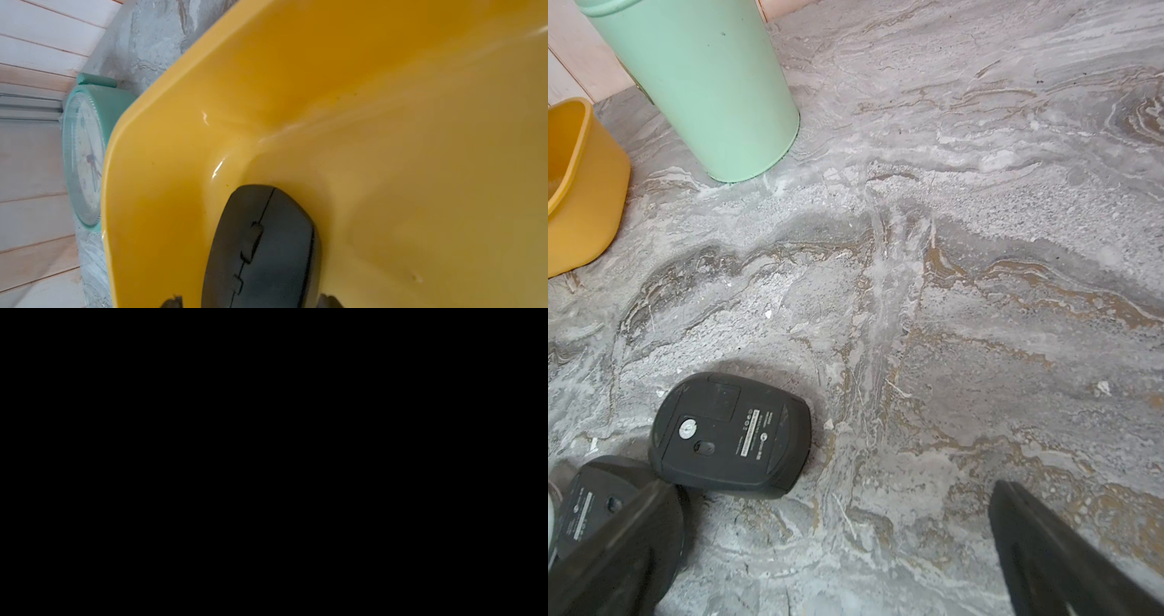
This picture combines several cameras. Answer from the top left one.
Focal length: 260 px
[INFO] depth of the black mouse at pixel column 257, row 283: 0.11 meters.
